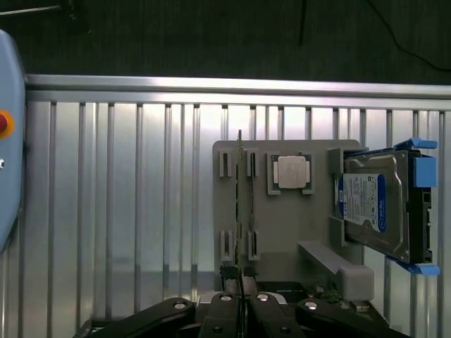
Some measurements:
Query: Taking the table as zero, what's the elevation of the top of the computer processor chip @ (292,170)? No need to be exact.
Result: It reaches 2 cm.
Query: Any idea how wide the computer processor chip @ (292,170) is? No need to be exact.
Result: 4 cm
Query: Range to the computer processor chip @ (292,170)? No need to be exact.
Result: Depth: 37 cm.
